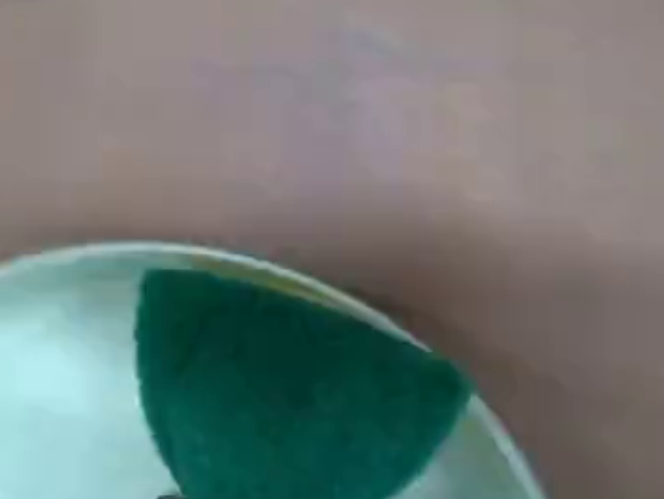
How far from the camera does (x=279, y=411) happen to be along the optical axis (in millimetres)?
131

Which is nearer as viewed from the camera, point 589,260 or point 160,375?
point 160,375

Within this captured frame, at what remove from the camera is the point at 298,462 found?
0.127 metres

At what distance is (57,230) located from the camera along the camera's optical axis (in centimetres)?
16.7

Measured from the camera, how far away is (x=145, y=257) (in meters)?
0.151

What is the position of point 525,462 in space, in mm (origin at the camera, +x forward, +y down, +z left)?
(163, 48, -43)

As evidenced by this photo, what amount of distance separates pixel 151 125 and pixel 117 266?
3.3 cm

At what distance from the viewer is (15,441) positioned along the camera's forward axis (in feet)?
0.549

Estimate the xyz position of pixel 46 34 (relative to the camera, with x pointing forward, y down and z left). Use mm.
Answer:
(164, -48, 64)

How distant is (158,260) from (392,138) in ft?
0.185

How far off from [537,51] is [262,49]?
5.8 cm

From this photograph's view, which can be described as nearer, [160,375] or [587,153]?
[160,375]

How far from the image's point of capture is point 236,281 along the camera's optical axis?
5.78 inches

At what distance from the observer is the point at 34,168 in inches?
6.54

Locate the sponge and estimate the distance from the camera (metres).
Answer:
[277,403], 0.131 metres

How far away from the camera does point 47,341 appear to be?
0.537ft

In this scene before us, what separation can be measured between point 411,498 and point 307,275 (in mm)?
55
